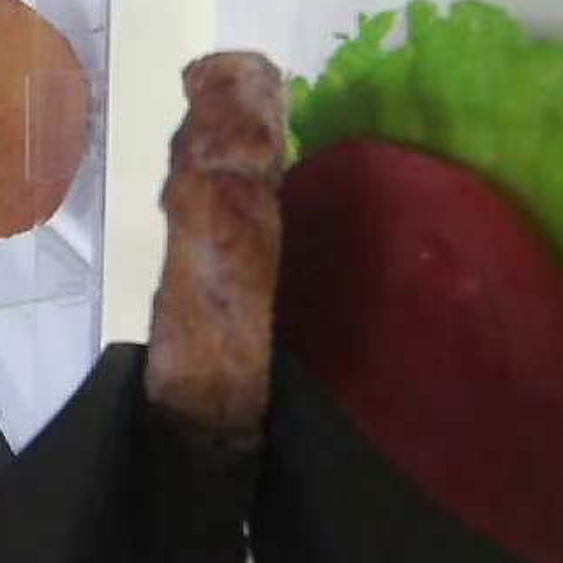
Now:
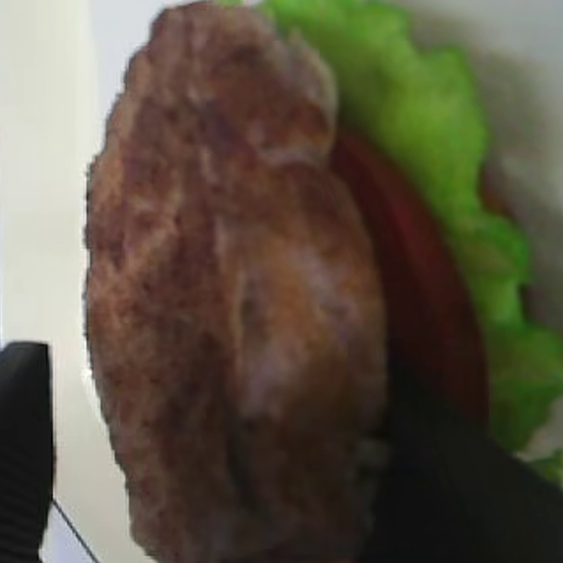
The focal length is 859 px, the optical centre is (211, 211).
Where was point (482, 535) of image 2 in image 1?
on the gripper
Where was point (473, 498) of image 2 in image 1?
on the gripper
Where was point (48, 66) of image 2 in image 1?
[166, 98]
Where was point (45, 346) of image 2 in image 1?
on the gripper
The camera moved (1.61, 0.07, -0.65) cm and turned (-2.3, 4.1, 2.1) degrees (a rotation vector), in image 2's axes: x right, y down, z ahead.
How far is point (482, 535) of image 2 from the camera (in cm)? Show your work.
Match in image 1: it moves with the camera, so can't triangulate
Estimated depth: about 7.3 cm
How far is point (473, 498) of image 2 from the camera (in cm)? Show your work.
Match in image 1: it moves with the camera, so can't triangulate
Estimated depth: about 7.9 cm
